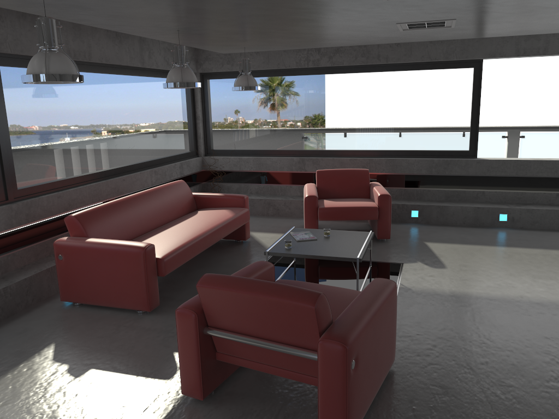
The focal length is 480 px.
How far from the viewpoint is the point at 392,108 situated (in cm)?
787

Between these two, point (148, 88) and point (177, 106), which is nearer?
point (148, 88)

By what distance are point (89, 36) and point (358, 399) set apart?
5.27 m

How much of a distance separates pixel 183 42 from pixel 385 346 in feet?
14.3

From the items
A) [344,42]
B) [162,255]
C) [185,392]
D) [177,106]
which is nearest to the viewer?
[185,392]

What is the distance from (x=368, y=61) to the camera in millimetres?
7653

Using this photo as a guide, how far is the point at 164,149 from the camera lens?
791cm

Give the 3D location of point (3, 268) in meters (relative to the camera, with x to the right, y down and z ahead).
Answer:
(-2.76, 0.59, 4.85)

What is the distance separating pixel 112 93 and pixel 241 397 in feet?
15.9

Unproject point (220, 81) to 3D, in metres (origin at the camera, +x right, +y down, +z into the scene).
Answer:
(-1.06, -2.29, 8.67)

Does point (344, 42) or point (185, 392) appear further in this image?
point (344, 42)

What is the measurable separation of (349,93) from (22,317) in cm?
580

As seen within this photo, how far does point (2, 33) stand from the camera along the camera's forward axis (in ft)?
15.5

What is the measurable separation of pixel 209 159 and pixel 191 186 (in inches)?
26.1

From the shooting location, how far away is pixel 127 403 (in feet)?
10.4

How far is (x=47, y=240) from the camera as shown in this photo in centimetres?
539

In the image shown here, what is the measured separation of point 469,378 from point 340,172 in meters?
4.34

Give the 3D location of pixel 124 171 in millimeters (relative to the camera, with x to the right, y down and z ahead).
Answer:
(-2186, -544, 6838)

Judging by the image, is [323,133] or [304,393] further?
[323,133]

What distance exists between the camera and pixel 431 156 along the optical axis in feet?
25.5

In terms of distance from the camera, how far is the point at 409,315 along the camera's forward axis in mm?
4372

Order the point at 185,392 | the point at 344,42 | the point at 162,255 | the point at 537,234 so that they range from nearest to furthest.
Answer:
the point at 185,392 → the point at 162,255 → the point at 344,42 → the point at 537,234

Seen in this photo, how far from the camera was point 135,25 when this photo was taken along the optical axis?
4.49m
